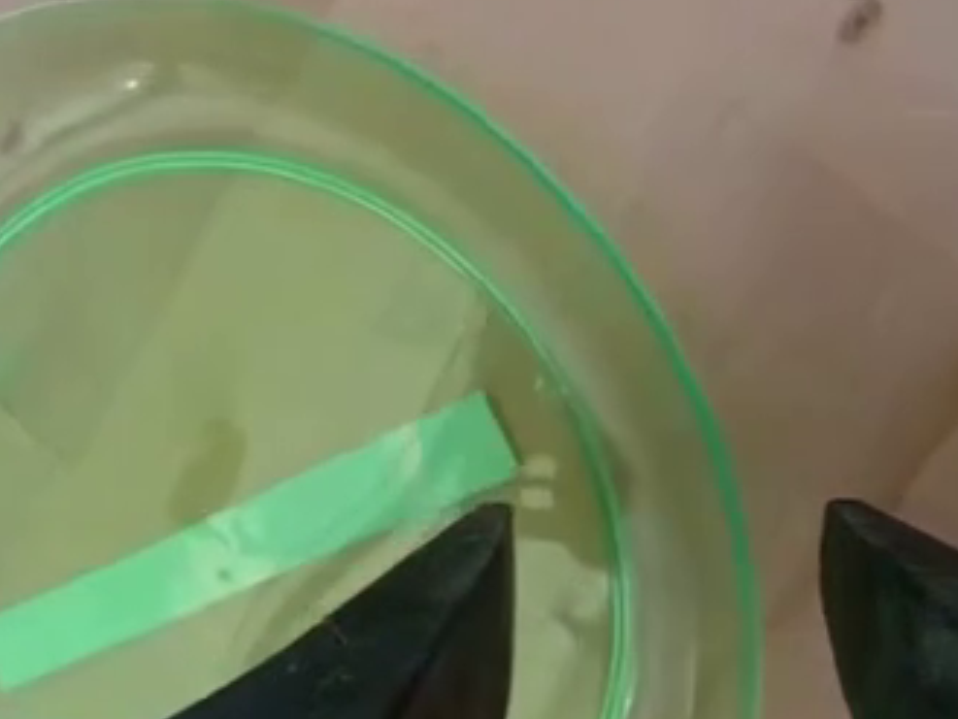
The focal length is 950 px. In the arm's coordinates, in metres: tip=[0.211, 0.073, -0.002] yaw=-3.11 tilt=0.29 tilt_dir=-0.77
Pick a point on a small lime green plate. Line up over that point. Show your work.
Small lime green plate: pixel (231, 443)
Where the gripper would land: (682, 535)
Gap right in the picture ≈ -0.064 m
Gap up in the picture ≈ 0.009 m
Picture right, in the arm's axes = (cos(yaw), sin(yaw)) = (cos(-3.11), sin(-3.11)) = (-1.000, -0.032)
Picture up, in the arm's axes = (-sin(yaw), cos(yaw)) = (0.032, -1.000)
Move = gap right × picture right + gap up × picture up = -0.064 × (-1.000, -0.032) + 0.009 × (0.032, -1.000) = (0.064, -0.007) m
Target = tip + move = (0.211, 0.073) + (0.064, -0.007) = (0.275, 0.066) m
Distance to move = √(0.064² + (-0.007)²) = 0.064 m
Lined up before moving (within 0.02 m)? 0.064 ≥ 0.02, so no
